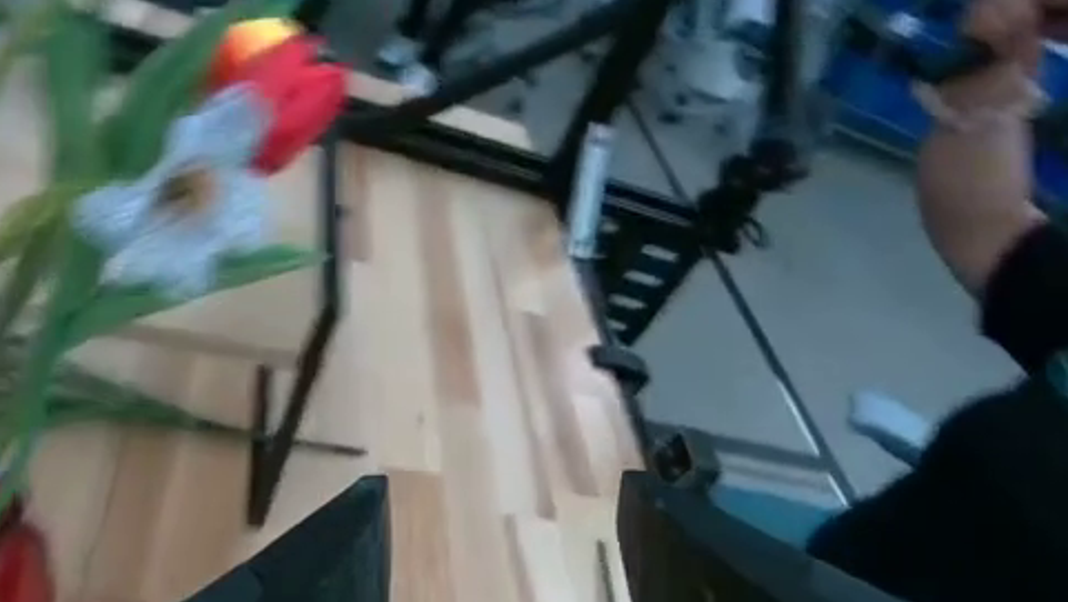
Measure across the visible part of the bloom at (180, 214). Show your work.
Actual size ≈ 6.4 cm
Edge pixels: (104, 277), (253, 155)
Size in pixels = sqrt((253 - 104)^2 + (277 - 155)^2) = 193 px
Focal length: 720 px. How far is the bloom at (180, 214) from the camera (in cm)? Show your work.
Distance = focal length * actual size / size in pixels = 720 * 6.4 / 193 = 23.9 cm
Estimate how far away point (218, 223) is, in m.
0.234
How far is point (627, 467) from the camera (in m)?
0.595
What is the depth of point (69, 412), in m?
0.431
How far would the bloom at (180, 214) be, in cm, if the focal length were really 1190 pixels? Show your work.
Distance = focal length * actual size / size in pixels = 1190 * 6.4 / 193 = 39.5 cm
